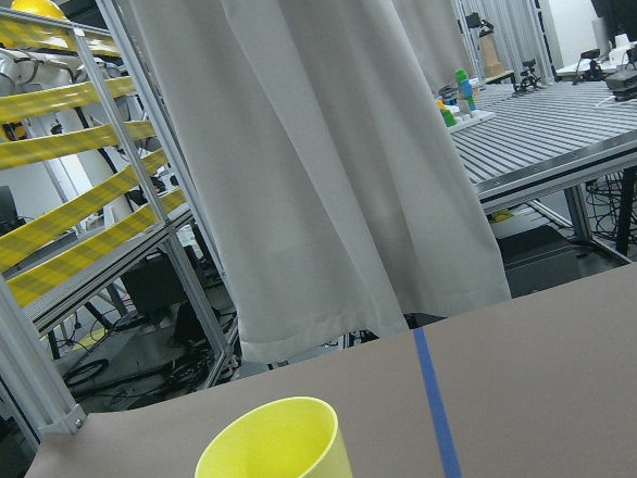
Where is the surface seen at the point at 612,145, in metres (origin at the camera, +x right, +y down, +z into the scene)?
(0.591, -0.189, 1.002)

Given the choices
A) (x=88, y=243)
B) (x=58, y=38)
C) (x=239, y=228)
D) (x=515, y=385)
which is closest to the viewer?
(x=515, y=385)

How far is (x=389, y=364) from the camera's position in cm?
45.8

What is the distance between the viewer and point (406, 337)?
49.2 centimetres

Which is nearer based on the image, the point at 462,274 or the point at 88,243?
the point at 462,274

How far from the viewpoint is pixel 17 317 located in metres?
0.511

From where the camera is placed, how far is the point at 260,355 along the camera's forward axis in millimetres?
1113

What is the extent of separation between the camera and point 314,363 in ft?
1.675

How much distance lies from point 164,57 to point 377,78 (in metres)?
0.413

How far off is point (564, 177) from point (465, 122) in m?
0.771

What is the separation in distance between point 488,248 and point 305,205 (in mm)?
379

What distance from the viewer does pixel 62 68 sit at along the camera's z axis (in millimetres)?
2083

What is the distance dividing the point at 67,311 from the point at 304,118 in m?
1.017

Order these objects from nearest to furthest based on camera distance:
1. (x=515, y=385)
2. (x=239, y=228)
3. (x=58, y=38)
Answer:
(x=515, y=385), (x=239, y=228), (x=58, y=38)

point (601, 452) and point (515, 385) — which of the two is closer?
point (601, 452)

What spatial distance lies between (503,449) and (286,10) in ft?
2.859

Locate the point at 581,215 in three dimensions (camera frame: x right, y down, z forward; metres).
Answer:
(1.167, -0.104, 2.219)

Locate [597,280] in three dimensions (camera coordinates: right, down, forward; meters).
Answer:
(0.258, 0.039, 0.461)

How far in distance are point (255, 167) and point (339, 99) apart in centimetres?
22.3

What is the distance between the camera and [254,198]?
1.072 meters

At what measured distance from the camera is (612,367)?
34.7cm

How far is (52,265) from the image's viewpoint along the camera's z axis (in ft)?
5.097

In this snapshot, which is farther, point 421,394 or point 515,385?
point 421,394
